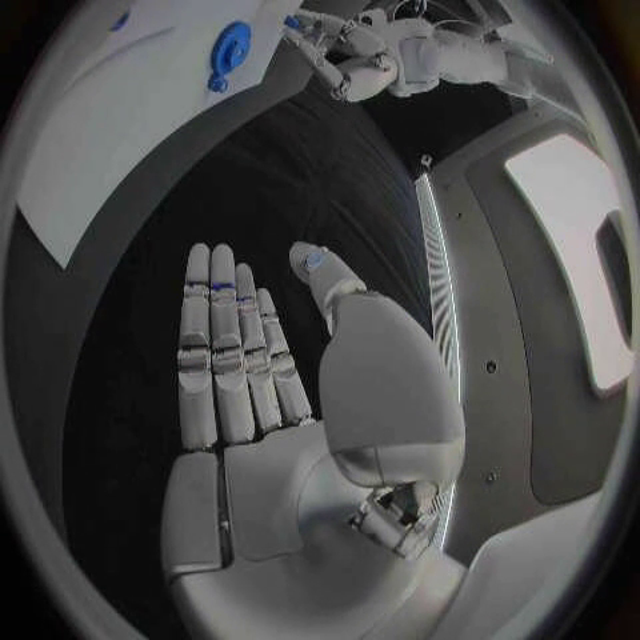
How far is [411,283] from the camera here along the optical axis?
146.7cm

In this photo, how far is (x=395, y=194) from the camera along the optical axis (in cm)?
165.7

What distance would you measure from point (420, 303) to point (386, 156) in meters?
1.512

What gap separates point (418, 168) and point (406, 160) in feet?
0.854

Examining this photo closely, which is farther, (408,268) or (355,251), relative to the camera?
(408,268)

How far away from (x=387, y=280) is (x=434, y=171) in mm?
2465

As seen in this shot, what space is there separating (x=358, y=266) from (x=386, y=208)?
78.9cm

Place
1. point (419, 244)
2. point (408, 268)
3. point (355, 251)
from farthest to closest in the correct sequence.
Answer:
point (419, 244)
point (408, 268)
point (355, 251)

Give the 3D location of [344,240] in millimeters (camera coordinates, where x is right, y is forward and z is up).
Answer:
(163, 929, 343)

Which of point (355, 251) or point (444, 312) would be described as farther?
point (444, 312)

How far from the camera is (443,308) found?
1650 mm

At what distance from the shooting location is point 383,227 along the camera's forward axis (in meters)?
1.282

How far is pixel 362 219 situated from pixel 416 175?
2.559 metres

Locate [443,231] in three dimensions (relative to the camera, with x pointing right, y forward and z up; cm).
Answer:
(165.6, 185.9, 91.1)

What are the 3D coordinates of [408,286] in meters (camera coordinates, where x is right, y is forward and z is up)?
(0.807, 1.410, 0.232)

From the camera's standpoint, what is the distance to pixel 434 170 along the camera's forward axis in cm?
218.1

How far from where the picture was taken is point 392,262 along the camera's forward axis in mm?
1285

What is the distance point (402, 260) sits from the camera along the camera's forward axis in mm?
1413

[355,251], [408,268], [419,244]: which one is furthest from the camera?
[419,244]

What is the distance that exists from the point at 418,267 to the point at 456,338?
2.309 feet

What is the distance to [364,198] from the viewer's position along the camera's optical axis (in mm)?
1166

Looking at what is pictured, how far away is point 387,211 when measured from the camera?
140.6 centimetres

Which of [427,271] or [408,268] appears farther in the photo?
[427,271]
